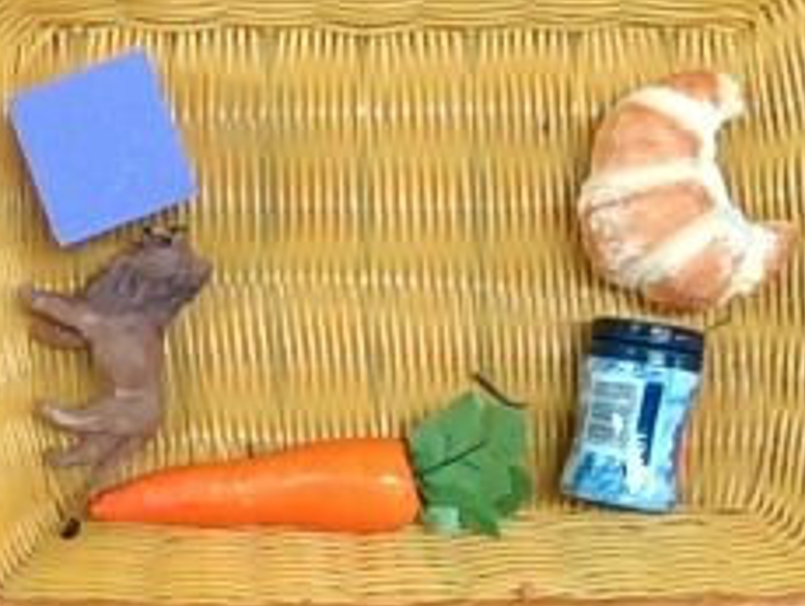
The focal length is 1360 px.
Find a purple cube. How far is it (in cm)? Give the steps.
Location: (103, 141)
Edges: (77, 75), (130, 223)
Size in pixels = √((130 − 77)² + (223 − 75)²) = 157 px
Physical size ≈ 6.0 cm
Depth = focal length × physical size / size in pixels = 1360 × 6.0 / 157 = 52.0 cm
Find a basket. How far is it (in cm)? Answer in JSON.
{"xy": [390, 78], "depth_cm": 58.7}
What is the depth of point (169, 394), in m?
0.605
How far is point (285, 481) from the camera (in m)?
0.585
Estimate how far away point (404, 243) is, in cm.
59.5
